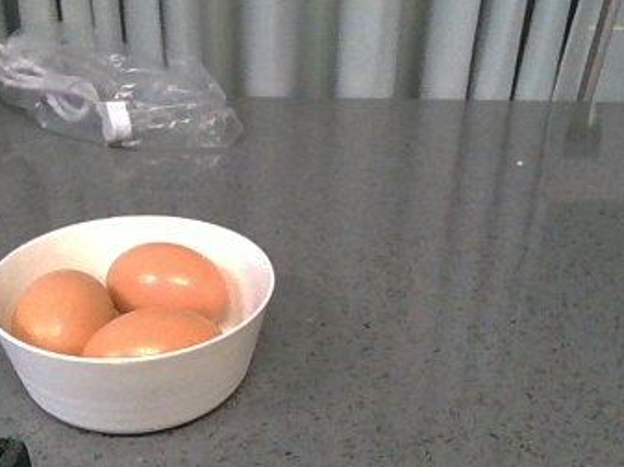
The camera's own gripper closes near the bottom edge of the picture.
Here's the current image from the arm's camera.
[request] Need the left-right offset of the white bowl at 137,395 wrt the fingertips.
[reply] Left by 5.2cm.
[request] State the lateral offset of the top egg at 154,275 with respect to the gripper tips.
[reply] Left by 5.4cm.
[request] Quick check: fingertips to the top egg at 154,275, along the approach axis, how far?
[reply] 21.2cm.
